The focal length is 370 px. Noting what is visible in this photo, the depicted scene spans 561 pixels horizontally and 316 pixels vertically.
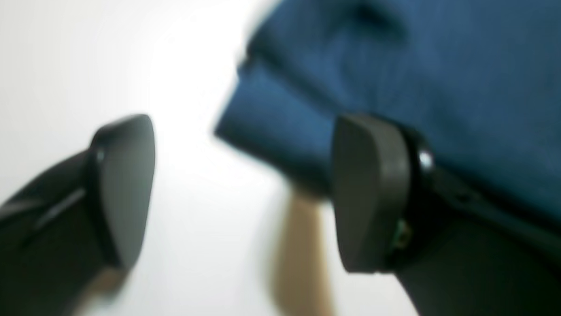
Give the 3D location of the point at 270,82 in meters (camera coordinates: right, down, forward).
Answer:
(-0.004, -0.030, 0.147)

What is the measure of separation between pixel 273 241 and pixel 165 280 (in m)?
0.038

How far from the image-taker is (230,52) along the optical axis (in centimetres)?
14.6

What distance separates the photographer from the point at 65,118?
123mm

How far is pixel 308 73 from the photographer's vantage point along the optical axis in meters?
0.153

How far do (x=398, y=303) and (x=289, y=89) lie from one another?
0.089m

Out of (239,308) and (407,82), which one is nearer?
(239,308)

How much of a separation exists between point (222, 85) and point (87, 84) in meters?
0.049

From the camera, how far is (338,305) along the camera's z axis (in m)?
0.129

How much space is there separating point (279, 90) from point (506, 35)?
126 mm

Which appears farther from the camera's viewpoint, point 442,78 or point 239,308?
point 442,78

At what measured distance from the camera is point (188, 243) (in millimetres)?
122

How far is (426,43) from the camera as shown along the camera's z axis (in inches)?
7.01

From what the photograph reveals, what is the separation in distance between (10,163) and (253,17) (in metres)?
0.106

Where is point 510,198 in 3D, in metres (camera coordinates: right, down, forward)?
(0.096, 0.017, 0.165)

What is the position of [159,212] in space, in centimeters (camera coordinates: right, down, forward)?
(-4.1, 1.8, 12.3)

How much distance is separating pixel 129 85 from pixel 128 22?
2.7 centimetres

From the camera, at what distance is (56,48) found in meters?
0.129

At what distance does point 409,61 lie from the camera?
172mm

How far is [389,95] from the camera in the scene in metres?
0.164
